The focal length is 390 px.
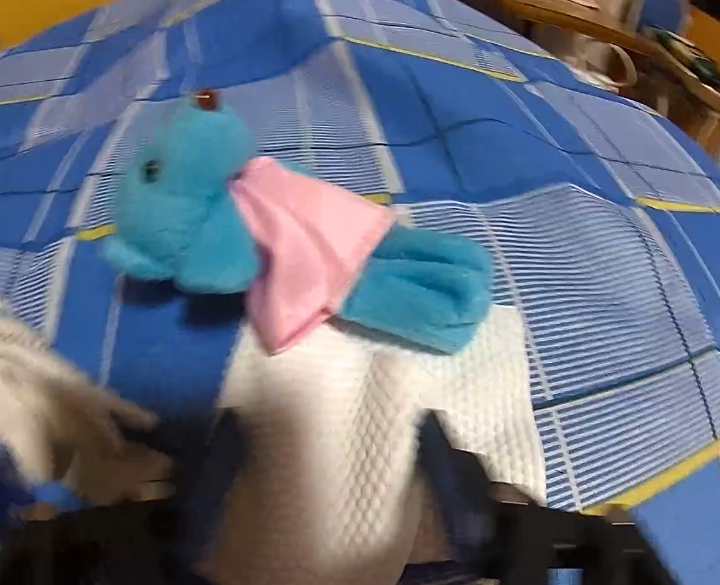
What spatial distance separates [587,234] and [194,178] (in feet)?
0.595

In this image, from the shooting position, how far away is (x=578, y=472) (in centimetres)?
11.5

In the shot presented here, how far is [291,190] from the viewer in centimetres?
13.0

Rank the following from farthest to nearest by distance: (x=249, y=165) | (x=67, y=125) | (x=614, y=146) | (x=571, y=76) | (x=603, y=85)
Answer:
(x=603, y=85)
(x=571, y=76)
(x=67, y=125)
(x=614, y=146)
(x=249, y=165)

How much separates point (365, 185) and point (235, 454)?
143 mm

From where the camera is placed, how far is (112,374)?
12.6 cm

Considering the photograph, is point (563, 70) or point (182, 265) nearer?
point (182, 265)

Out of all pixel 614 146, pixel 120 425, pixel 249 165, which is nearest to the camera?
pixel 120 425

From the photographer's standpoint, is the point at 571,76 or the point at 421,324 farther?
the point at 571,76

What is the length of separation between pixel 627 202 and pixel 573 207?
6.9 cm

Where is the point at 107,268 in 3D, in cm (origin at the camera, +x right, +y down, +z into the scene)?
(-11.8, -1.3, 15.5)

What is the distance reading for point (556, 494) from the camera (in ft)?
0.363

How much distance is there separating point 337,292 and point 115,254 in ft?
0.265

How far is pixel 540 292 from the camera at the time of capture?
0.521 feet

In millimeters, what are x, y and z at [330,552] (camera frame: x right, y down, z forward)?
(-7, 75, 94)

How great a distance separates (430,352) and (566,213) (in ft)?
0.370

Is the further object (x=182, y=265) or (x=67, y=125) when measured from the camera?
(x=67, y=125)

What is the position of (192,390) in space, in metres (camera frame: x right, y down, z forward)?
(-0.060, 0.035, 0.126)

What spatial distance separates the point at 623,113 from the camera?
29.5 cm

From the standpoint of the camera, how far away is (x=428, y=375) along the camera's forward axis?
131 mm

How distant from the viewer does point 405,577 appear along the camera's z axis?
95 mm

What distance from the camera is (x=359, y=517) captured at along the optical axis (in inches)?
3.94

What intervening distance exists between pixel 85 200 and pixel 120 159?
0.126ft
